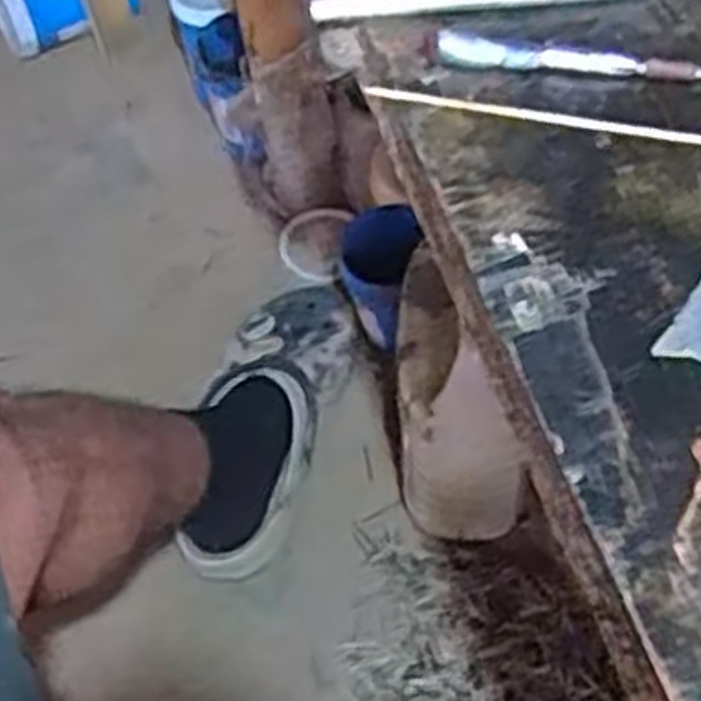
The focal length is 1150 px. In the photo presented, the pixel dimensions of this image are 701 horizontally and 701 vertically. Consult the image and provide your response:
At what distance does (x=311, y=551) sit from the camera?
94.8cm

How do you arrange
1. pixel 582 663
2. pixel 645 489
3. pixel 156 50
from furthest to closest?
1. pixel 156 50
2. pixel 582 663
3. pixel 645 489

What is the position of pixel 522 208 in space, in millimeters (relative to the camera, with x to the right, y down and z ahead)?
(72, -59, 475)

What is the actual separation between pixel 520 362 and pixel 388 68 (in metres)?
0.163

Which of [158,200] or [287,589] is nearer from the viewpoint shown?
[287,589]

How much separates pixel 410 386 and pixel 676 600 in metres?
0.455

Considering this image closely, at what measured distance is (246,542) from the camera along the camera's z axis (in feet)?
3.116

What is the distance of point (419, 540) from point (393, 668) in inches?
4.22

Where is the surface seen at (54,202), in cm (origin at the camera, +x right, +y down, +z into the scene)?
(-28.7, -14.4, 113.9)

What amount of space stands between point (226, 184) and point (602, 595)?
2.746ft

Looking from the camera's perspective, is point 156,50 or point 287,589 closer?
point 287,589

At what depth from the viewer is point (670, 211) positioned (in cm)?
47.1

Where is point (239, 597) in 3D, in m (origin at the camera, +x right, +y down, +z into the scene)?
(-0.087, 0.196, 0.937)

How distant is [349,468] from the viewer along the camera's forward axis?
38.27 inches

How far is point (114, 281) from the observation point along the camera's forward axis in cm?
111.5

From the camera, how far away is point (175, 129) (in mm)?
1249

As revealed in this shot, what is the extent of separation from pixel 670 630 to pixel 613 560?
3.0 cm

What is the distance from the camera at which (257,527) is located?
952mm

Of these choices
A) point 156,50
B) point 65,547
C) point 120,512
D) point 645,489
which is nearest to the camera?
point 645,489

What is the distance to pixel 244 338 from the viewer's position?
101.6 cm

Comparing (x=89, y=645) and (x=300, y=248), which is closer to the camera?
(x=89, y=645)

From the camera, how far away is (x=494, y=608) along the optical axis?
91.1cm

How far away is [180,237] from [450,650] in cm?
47.8
